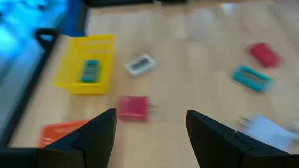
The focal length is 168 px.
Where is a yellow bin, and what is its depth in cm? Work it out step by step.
Location: (71, 70)
Edges: (60, 64), (111, 64)
Size in pixels = 111 - 60 = 51 px
Actual size ≈ 11.8 cm
Distance from the camera = focal length * actual size / size in pixels = 168 * 11.8 / 51 = 38.9 cm
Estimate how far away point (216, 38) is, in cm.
43.6
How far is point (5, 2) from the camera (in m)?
2.619
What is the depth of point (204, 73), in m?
0.380
